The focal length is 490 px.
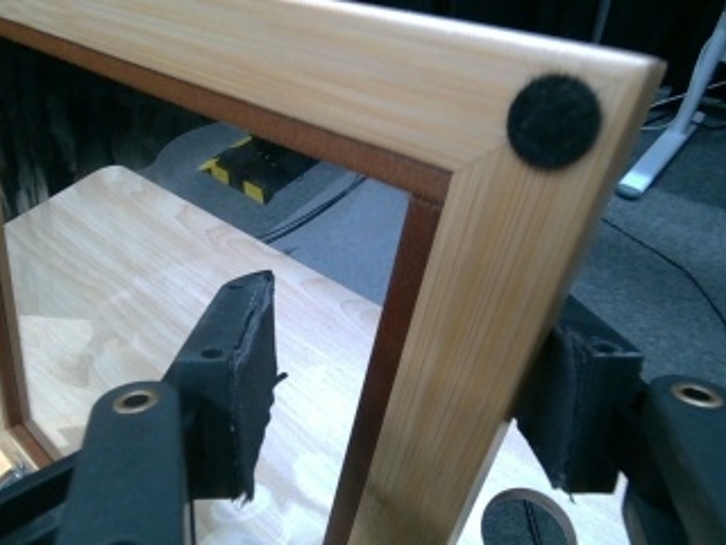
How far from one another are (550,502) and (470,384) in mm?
265

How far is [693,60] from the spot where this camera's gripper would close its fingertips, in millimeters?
2010

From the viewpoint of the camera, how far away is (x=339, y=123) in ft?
0.221

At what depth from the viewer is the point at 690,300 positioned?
1.170 m

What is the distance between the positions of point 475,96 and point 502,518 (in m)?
0.281

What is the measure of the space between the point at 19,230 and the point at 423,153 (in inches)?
7.38

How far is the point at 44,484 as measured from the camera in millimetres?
61

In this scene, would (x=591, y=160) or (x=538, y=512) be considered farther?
(x=538, y=512)

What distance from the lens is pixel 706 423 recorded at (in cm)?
6.2

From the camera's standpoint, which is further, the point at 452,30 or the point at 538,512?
the point at 538,512

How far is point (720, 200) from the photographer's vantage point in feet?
4.556

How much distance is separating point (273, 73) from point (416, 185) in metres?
0.024

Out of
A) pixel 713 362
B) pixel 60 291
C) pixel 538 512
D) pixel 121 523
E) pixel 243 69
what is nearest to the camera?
pixel 121 523

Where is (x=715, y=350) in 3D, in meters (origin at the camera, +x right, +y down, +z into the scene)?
(0.754, 0.168, 1.078)

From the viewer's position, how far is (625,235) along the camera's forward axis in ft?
4.351

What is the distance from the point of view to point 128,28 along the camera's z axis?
0.266 ft

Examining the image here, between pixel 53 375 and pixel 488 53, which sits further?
pixel 53 375

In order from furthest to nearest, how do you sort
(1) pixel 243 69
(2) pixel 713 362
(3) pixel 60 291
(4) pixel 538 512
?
(2) pixel 713 362 > (4) pixel 538 512 > (3) pixel 60 291 > (1) pixel 243 69

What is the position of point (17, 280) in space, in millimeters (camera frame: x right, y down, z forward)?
(-146, 3, 201)

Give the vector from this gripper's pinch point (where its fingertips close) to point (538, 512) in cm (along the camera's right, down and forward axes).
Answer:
(9.6, 13.0, 17.2)

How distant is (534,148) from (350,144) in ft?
0.089

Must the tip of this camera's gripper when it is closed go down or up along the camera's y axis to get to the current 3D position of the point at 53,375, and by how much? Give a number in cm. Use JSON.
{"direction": "down", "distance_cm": 4.0}

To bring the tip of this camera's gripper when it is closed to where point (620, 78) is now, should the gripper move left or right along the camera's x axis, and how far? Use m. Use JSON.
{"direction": "right", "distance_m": 0.024}

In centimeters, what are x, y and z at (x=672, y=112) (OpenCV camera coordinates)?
(102.6, -53.1, 166.7)

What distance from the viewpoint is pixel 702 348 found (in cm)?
108.3

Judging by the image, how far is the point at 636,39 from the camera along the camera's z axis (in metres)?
1.662
